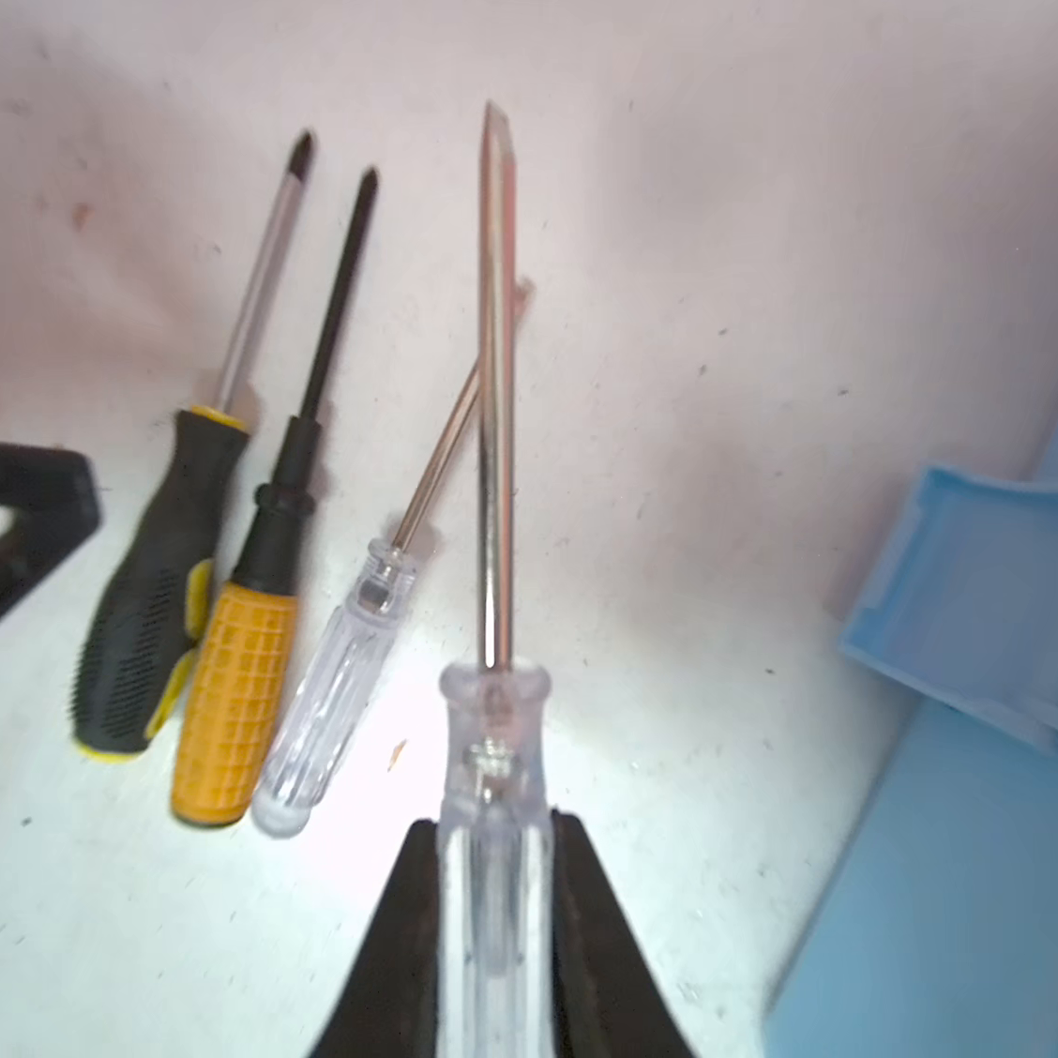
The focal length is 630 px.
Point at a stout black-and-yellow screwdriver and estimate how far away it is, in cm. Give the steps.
Position in the image: (157, 595)
Endpoints: (102, 759), (313, 140)
Span in the image = √((313 − 102)² + (759 − 140)²) = 654 px
Physical span ≈ 15.8 cm
Depth = focal length × physical span ÷ span in the image = 630 × 15.8 ÷ 654 = 15.2 cm
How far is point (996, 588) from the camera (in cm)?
13.4
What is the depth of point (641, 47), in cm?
16.7
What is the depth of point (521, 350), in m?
0.17
